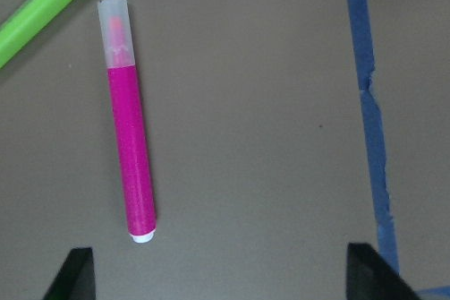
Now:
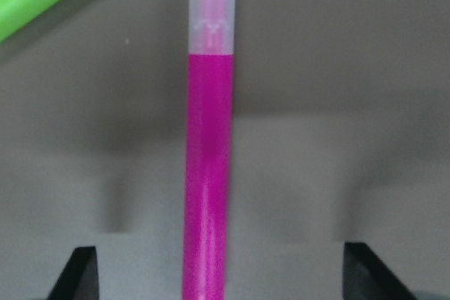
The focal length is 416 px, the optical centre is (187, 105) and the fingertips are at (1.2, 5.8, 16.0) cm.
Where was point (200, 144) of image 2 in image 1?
[123, 123]
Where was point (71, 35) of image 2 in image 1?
[34, 67]
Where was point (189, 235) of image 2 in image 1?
[124, 182]
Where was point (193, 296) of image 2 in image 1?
[132, 223]
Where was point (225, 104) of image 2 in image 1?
[134, 97]
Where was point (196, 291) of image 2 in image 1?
[133, 219]
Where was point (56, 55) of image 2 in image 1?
[27, 82]
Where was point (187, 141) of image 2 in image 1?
[115, 122]
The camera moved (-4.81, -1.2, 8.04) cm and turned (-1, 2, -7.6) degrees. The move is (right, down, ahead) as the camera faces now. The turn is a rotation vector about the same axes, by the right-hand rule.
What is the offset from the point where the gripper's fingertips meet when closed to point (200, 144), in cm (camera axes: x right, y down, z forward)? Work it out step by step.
Match in image 1: (123, 123)
Lens distortion: small
With the camera's turn undone = (123, 123) rotated by (1, -2, 7.6) degrees = (107, 106)
Shift in x = 107 - 200 = -93 px
Pixels from centre = 107 - 187 = -80 px
Depth = (focal length * move right - pixels from centre * move ahead) / shift = (416 * (-4.81) - (-80) * 8.04) / (-93) = (-2000.96 - (-643.2)) / (-93) = -1357.76 / (-93) = 14.6 cm
Right of the camera = (x - centre x) * depth / focal length = (200 - 187) * 14.6 / 416 = 0.5 cm
Down from the camera = (y - centre y) * depth / focal length = (144 - 105) * 14.6 / 416 = 1.4 cm
From the fingertips = (right, down, depth) - fingertips = (0.5, 1.4, 14.6) - (1.2, 5.8, 16.0) = (-0.7, -4.4, -1.4) cm
Is that point where the fingertips would close? no
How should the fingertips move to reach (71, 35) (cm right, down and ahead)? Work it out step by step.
Match in image 1: (34, 67)
Lens distortion: small
With the camera's turn undone = (34, 67) rotated by (1, -2, 7.6) degrees = (24, 38)
Shift in x = 24 - 71 = -47 px
Pixels from centre = 24 - 187 = -163 px
Depth = (focal length * move right - pixels from centre * move ahead) / shift = (416 * (-4.81) - (-163) * 8.04) / (-47) = (-2000.96 - (-1310.52)) / (-47) = -690.44 / (-47) = 14.7 cm
Right of the camera = (x - centre x) * depth / focal length = (71 - 187) * 14.7 / 416 = -4.1 cm
Down from the camera = (y - centre y) * depth / focal length = (35 - 105) * 14.7 / 416 = -2.5 cm
From the fingertips = (right, down, depth) - fingertips = (-4.1, -2.5, 14.7) - (1.2, 5.8, 16.0) = (-5.3, -8.3, -1.3) cm
Is that point where the fingertips would close? no
